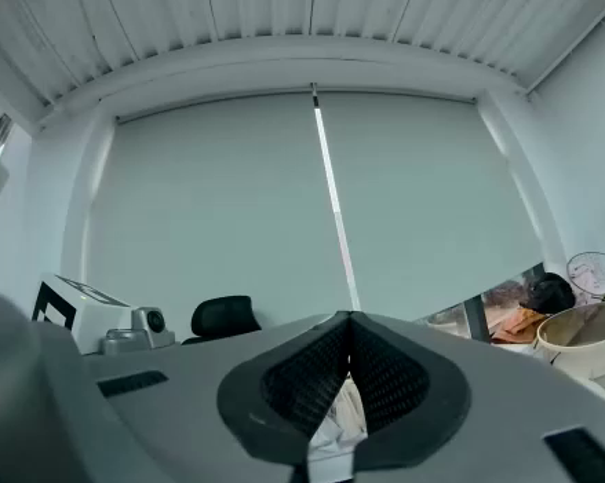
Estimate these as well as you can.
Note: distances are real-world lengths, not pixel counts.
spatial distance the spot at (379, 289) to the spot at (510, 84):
2858 mm
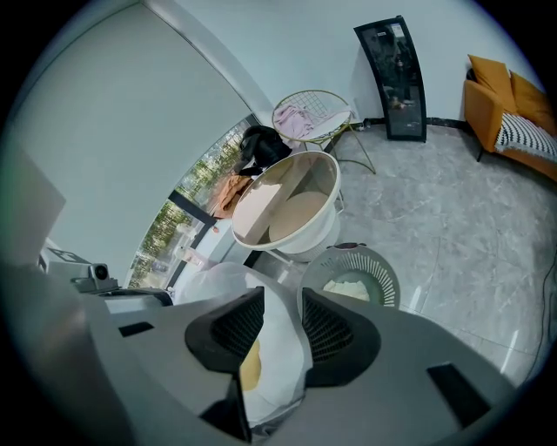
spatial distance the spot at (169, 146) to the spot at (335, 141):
1711 mm
